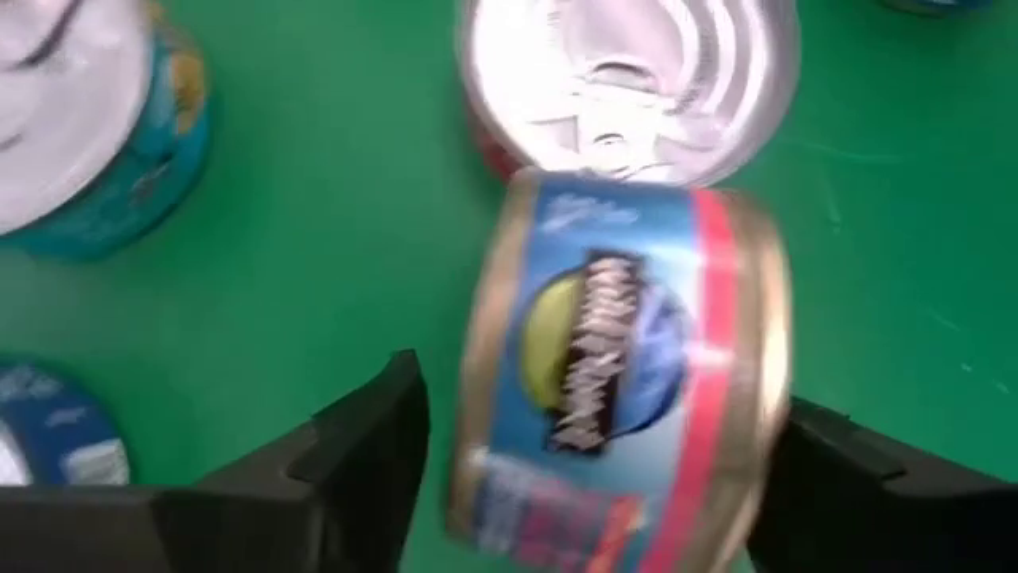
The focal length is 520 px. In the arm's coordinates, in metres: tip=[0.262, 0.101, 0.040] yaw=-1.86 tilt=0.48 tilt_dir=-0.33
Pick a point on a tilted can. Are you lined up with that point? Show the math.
Tilted can: at (621, 382)
Going straight down, the gripper lands at: (565, 377)
Error right in the image ≈ 0.003 m
Error up in the image ≈ 0.002 m
Image right, in the arm's axes = (cos(yaw), sin(yaw)) = (cos(-1.86), sin(-1.86)) = (-0.285, -0.958)
Image up, in the arm's axes = (-sin(yaw), cos(yaw)) = (0.958, -0.285)
Move = error right × image right + error up × image up = 0.003 × (-0.285, -0.958) + 0.002 × (0.958, -0.285) = (0.001, -0.003) m
Target = tip + move = (0.262, 0.101) + (0.001, -0.003) = (0.263, 0.098) m
Distance to move = √(0.001² + (-0.003)²) = 0.003 m
Lined up (within 0.02 m)? 0.003 < 0.02, so yes
